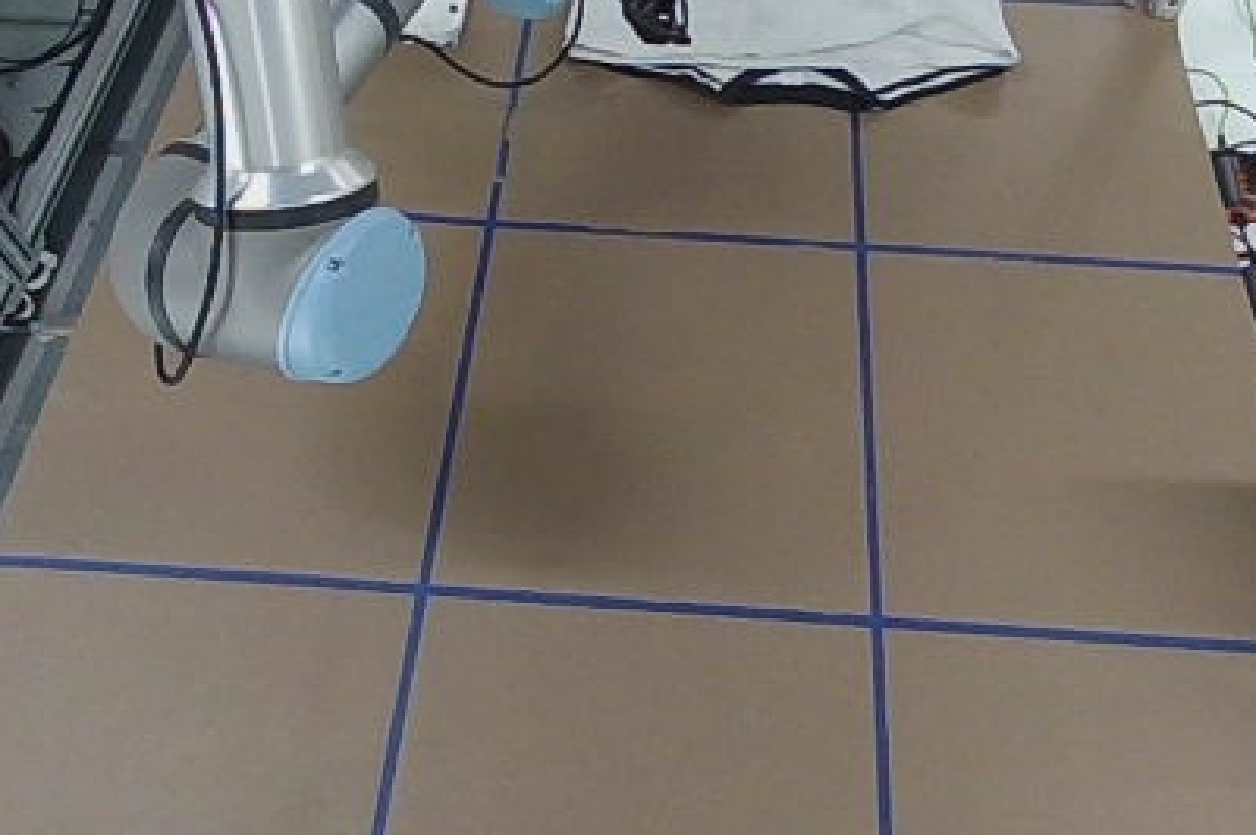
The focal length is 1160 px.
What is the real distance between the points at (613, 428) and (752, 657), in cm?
24.9
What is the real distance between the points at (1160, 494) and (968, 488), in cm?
17.8
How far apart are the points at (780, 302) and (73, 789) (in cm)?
75.7
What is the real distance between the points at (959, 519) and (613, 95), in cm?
62.0
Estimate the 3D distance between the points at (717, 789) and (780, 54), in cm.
82.2
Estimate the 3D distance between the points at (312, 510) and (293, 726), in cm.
19.0
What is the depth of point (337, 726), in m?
0.96
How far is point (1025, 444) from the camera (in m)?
1.11
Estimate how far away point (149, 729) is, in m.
0.96
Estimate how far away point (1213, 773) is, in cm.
93.6
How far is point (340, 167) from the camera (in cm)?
72.5
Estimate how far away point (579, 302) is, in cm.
119.4
